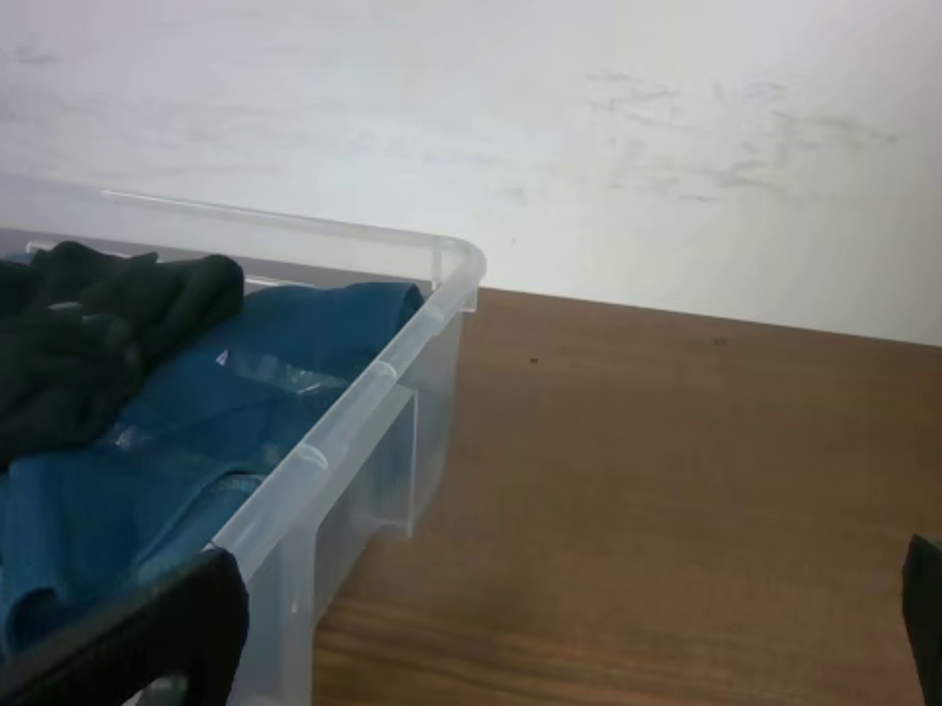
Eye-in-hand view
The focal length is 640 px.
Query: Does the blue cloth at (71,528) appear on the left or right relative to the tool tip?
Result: left
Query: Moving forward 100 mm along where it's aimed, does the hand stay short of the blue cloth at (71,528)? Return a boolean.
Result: False
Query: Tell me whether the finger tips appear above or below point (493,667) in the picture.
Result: Above
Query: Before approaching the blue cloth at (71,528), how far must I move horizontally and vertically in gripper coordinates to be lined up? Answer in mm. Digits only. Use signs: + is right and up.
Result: [-146, -58]
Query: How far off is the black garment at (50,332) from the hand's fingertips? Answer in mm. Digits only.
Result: 250
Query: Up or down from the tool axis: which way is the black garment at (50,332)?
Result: down
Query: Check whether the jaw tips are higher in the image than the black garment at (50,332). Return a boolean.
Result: False
